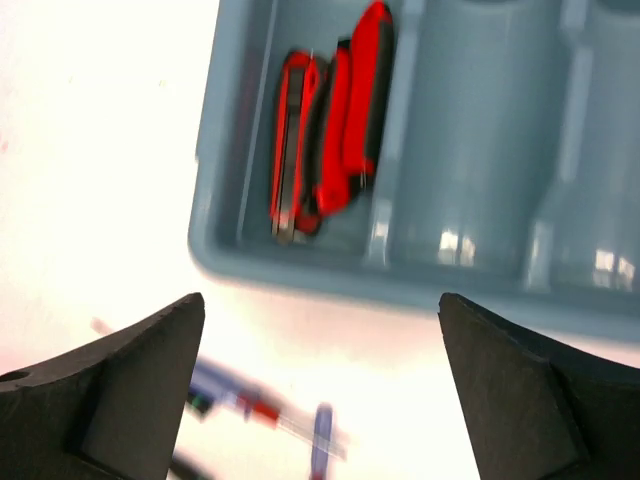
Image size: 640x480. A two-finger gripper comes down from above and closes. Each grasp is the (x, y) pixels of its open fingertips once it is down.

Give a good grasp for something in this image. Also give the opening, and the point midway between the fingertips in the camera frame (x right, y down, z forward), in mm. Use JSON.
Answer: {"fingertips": [[245, 421], [258, 385]], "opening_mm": 35, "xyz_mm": [-67, 148, 360]}

